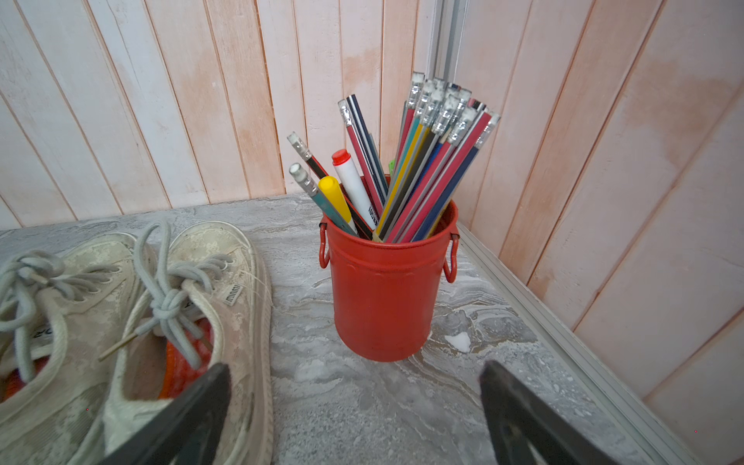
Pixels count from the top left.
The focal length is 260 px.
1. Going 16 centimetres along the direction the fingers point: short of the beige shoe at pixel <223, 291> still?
nope
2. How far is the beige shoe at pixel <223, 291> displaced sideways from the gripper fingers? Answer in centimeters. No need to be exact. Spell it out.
left by ten centimetres
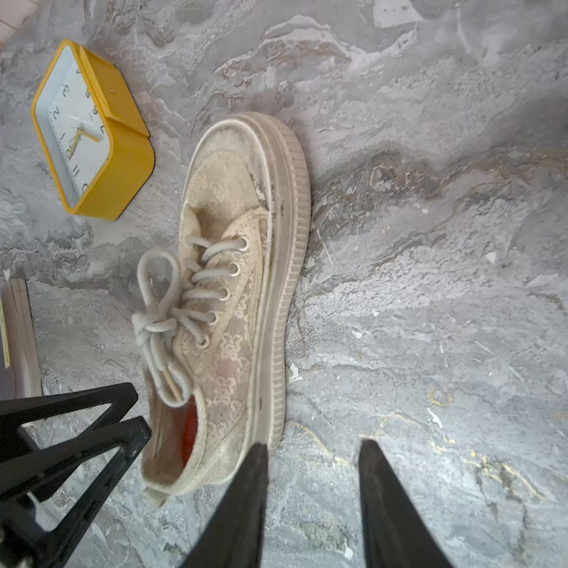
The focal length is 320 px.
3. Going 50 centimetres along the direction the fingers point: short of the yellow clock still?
nope
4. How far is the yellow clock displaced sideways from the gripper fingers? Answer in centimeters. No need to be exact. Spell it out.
left by twenty-three centimetres
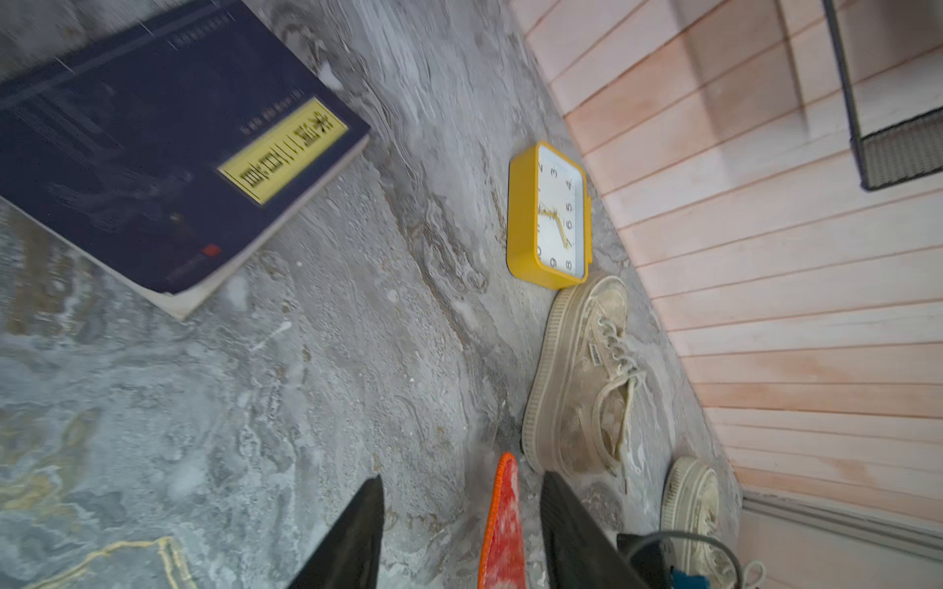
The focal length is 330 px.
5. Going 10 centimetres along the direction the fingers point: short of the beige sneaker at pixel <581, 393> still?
yep
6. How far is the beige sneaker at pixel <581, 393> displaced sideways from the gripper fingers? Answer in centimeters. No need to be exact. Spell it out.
right by twelve centimetres
